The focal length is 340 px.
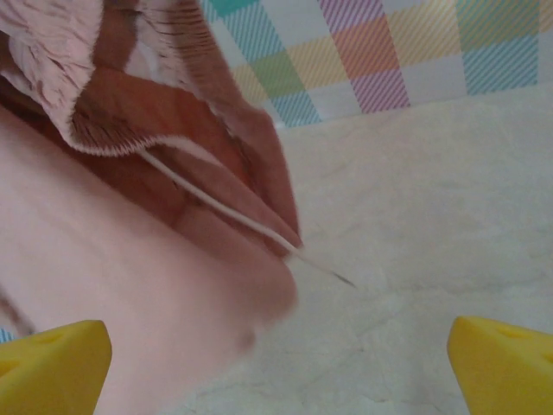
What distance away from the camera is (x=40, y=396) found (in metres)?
0.068

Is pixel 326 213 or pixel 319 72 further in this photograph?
pixel 319 72

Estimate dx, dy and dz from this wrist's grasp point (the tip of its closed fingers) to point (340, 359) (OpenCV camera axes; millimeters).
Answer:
(76, 138, 296)

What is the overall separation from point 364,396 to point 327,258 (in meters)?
0.181

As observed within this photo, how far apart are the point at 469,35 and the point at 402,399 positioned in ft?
1.548

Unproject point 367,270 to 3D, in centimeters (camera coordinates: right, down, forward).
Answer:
(12.4, 8.0, 44.0)

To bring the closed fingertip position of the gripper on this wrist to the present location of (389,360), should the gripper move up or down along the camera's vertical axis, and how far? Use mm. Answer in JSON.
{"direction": "down", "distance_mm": 128}

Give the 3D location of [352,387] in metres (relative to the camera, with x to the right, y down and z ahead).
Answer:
(0.087, 0.193, 0.364)

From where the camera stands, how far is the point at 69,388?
0.254ft

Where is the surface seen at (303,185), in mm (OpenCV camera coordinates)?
(55, -41, 602)

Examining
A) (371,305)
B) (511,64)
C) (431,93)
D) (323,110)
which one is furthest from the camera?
(323,110)

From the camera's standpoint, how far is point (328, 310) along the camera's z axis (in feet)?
1.419

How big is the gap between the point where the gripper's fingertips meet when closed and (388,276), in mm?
361

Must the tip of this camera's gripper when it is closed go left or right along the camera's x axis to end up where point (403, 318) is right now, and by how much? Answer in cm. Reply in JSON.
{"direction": "right", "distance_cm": 14.6}

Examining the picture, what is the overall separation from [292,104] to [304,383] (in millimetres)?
506

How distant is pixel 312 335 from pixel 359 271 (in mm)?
101

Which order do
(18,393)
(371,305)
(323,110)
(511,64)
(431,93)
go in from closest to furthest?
(18,393)
(371,305)
(511,64)
(431,93)
(323,110)

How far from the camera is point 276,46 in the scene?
59.0cm

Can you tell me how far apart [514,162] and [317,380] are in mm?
364

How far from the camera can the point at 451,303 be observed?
14.40 inches

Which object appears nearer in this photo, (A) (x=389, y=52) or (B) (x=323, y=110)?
(A) (x=389, y=52)

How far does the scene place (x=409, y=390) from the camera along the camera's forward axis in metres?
0.336

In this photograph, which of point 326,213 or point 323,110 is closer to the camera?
point 326,213

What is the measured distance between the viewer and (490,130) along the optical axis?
18.74 inches

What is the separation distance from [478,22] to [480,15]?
10 mm

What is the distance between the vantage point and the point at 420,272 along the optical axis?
40.3 cm

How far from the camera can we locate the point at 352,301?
425 mm
